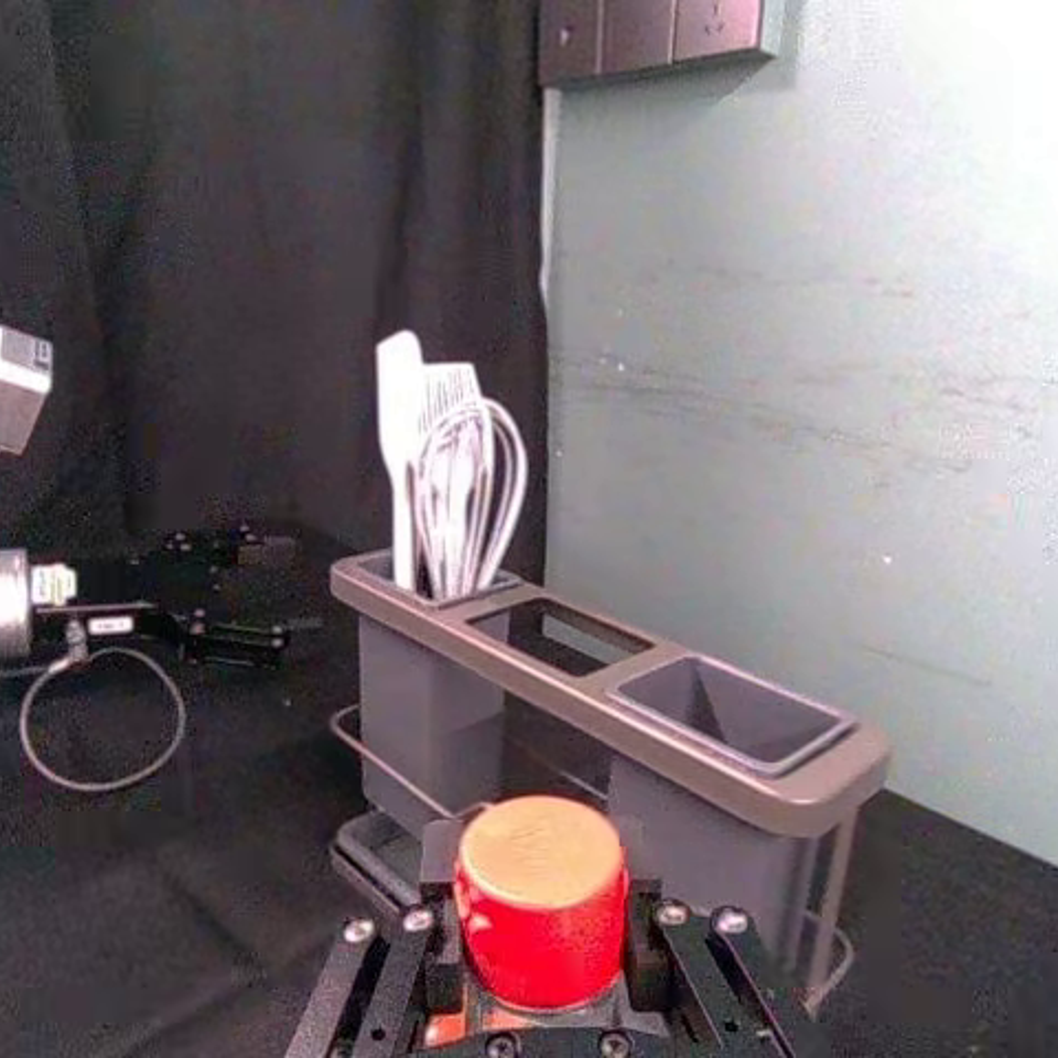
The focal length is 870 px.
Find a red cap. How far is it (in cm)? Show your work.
Location: (538, 876)
Edge pixels: (457, 902), (624, 902)
Size in pixels = 624 - 457 = 167 px
True size: about 2.5 cm
Distance from the camera = focal length * true size / size in pixels = 870 * 2.5 / 167 = 13.0 cm
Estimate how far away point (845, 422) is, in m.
0.80
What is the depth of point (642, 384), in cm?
95.1
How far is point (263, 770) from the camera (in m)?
0.52
